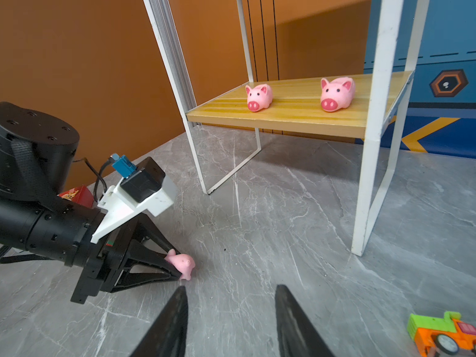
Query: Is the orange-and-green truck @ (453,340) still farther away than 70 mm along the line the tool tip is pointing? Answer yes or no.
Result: no
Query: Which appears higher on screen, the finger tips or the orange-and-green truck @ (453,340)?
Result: the finger tips
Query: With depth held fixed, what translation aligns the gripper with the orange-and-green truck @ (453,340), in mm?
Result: right 177 mm; down 93 mm
